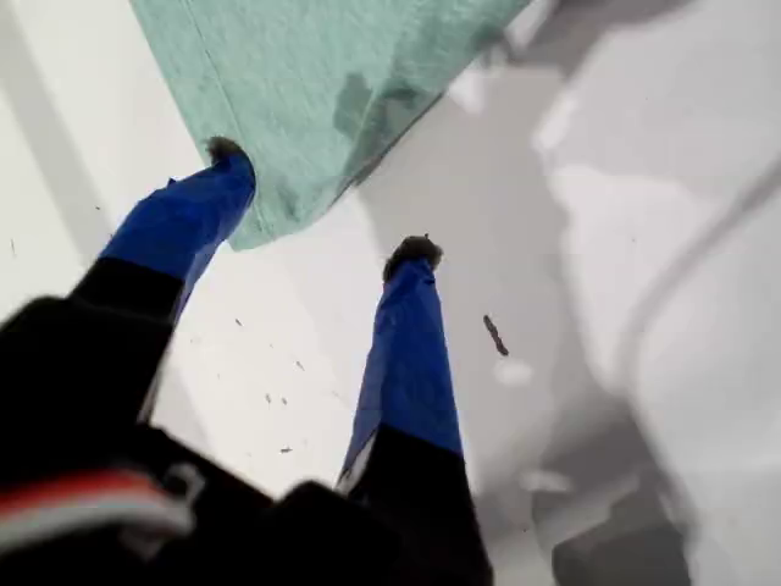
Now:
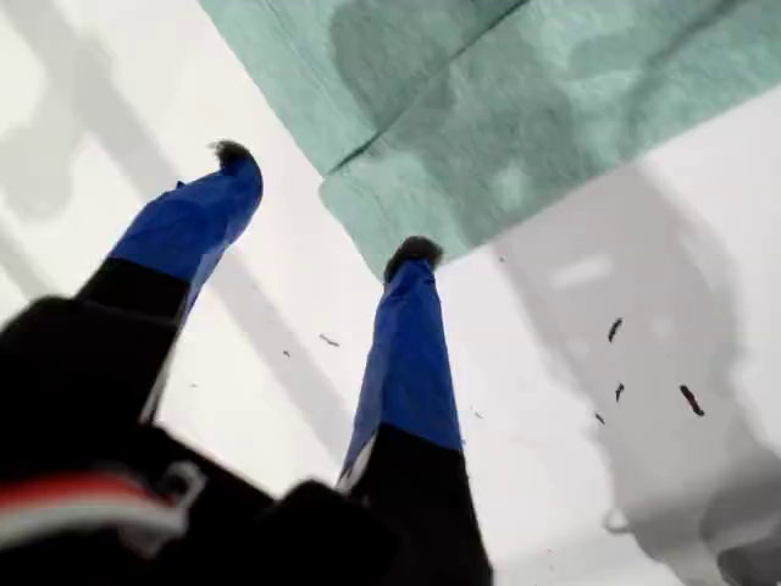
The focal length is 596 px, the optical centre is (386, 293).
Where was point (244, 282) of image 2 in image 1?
[87, 214]
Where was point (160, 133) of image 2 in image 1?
[22, 42]
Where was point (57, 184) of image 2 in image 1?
out of view
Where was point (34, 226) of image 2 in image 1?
out of view
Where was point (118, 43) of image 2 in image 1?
out of view
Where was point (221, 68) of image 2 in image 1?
out of view
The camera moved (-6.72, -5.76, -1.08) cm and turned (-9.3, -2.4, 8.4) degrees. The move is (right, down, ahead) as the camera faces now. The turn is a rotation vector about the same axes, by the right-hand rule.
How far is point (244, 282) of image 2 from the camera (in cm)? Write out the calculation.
Match in image 1: (87, 214)
Lens distortion: small
Corrected for the turn = (87, 214) rotated by (9.3, 2.4, -8.4) degrees = (94, 159)
Parallax in x = 94 - 244 = -150 px
Pixels from centre = 94 - 386 = -292 px
Depth = (focal length · move right - pixels from centre · move ahead) / parallax = (596 · (-6.72) - (-292) · (-1.08)) / (-150) = (-4005.12 - 315.36) / (-150) = -4320.48 / (-150) = 28.8 cm
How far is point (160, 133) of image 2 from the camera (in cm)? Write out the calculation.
Match in image 1: (22, 42)
Lens distortion: small
Corrected for the turn = (22, 42) rotated by (9.3, 2.4, -8.4) degrees = (-13, -13)
Parallax in x = -13 - 160 = -173 px
Pixels from centre = -13 - 386 = -399 px
Depth = (focal length · move right - pixels from centre · move ahead) / parallax = (596 · (-6.72) - (-399) · (-1.08)) / (-173) = (-4005.12 - 430.92) / (-173) = -4436.04 / (-173) = 25.6 cm
